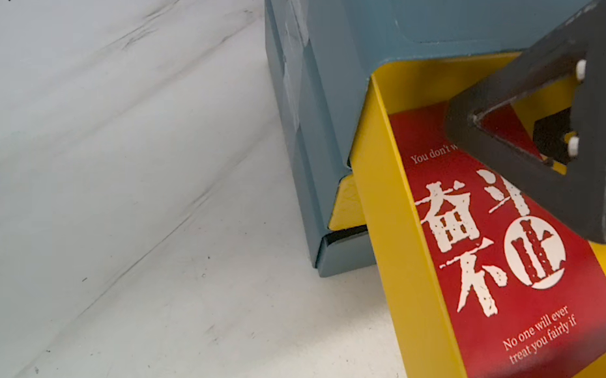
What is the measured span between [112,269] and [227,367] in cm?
9.9

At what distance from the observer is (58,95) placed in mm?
381

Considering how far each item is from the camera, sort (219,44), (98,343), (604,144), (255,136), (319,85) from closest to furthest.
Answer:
(604,144) → (319,85) → (98,343) → (255,136) → (219,44)

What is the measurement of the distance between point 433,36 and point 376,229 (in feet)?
0.251

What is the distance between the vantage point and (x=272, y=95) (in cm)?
40.3

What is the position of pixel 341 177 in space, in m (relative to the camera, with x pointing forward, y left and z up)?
(0.213, -0.020, 0.005)

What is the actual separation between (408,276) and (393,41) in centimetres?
8.0

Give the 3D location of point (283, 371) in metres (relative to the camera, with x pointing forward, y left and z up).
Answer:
(0.312, 0.009, -0.115)

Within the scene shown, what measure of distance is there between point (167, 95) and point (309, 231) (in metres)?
0.168

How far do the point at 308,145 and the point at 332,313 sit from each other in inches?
4.88

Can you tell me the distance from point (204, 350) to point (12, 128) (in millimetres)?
205

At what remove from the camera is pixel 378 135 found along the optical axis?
156mm

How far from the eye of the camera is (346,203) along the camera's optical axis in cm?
23.9

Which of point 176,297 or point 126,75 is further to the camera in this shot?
point 126,75

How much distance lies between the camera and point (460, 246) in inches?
7.66

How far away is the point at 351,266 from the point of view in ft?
1.102

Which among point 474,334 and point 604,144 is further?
point 474,334

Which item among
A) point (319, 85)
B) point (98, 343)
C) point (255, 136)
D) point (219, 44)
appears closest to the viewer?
point (319, 85)

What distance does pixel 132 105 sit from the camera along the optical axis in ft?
1.262

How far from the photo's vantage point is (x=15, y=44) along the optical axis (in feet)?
1.302

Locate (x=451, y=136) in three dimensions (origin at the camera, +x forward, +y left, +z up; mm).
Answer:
(170, -61, 20)

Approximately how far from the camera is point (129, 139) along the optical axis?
37.2 centimetres
